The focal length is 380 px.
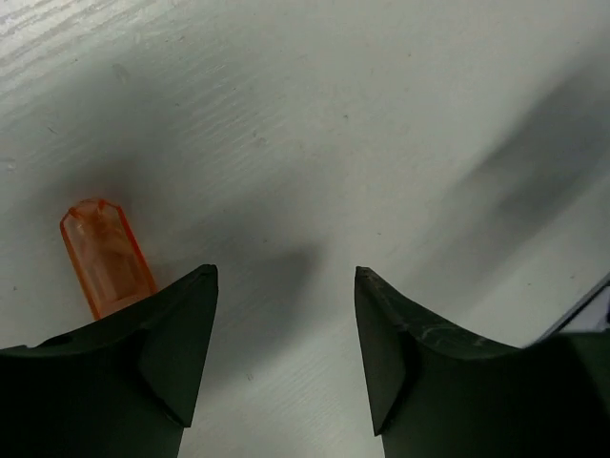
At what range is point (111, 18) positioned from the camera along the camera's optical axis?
11.5cm

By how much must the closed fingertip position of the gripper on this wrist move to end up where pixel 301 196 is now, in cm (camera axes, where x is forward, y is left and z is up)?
(2.1, -0.7, 3.3)

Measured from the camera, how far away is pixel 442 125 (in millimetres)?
193

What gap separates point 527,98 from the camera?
0.215 m

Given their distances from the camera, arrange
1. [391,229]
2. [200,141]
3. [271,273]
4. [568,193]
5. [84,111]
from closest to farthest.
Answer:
[84,111] < [200,141] < [271,273] < [391,229] < [568,193]

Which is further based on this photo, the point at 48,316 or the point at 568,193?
the point at 568,193

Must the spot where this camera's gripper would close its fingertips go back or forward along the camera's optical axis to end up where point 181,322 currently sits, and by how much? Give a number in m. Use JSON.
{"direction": "back", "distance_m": 0.043}

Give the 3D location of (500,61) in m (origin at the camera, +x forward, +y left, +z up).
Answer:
(0.195, -0.107, 0.090)

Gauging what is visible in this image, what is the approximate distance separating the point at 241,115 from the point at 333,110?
0.041m

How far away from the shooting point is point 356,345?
9.00 inches

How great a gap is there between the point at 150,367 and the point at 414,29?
16.8cm

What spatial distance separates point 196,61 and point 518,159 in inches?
7.93

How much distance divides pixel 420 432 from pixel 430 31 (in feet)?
0.545

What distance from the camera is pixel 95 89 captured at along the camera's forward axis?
12.0cm

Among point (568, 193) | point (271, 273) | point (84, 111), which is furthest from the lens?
point (568, 193)

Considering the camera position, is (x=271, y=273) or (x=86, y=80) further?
(x=271, y=273)

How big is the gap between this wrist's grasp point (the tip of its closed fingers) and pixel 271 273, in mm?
31

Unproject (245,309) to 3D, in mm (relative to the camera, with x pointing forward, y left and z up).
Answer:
(180, 25, -37)

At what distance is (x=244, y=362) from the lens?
193 millimetres

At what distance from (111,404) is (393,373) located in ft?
0.201

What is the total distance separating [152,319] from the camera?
0.090 m

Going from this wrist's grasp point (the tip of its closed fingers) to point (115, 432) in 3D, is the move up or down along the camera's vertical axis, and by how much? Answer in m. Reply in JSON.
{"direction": "down", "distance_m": 0.022}

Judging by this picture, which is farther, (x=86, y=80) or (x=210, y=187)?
(x=210, y=187)

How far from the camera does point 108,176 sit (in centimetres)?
13.1

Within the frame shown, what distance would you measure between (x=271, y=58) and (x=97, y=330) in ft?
0.365

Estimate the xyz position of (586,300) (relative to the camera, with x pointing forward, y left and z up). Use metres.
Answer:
(0.359, -0.280, -0.065)

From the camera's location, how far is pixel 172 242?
151mm
